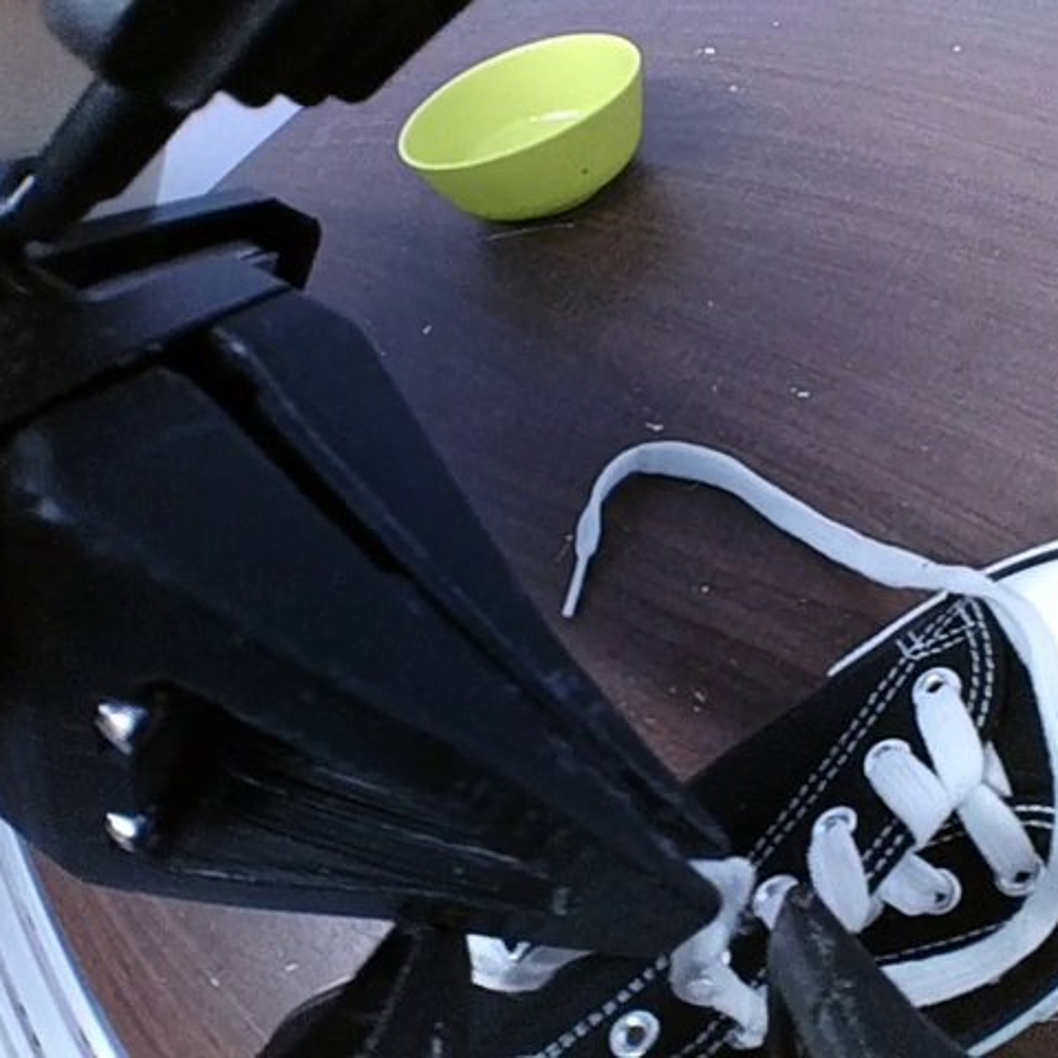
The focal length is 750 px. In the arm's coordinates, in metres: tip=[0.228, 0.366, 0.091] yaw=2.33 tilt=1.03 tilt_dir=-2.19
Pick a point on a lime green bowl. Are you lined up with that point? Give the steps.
Lime green bowl: pixel (523, 122)
Where the gripper would land if lowered vertically: (616, 924)
Error right in the image ≈ -0.056 m
Error up in the image ≈ 0.348 m
Image right, in the arm's axes = (cos(yaw), sin(yaw)) = (cos(2.33), sin(2.33)) = (-0.688, 0.725)
Image up, in the arm's axes = (-sin(yaw), cos(yaw)) = (-0.725, -0.688)
Move = error right × image right + error up × image up = -0.056 × (-0.688, 0.725) + 0.348 × (-0.725, -0.688) = (-0.214, -0.280) m
Goal = tip + move = (0.228, 0.366) + (-0.214, -0.280) = (0.014, 0.086) m
Distance to move = √((-0.214)² + (-0.280)²) = 0.352 m
Lined up (within 0.02 m)? 0.352 ≥ 0.02, so no
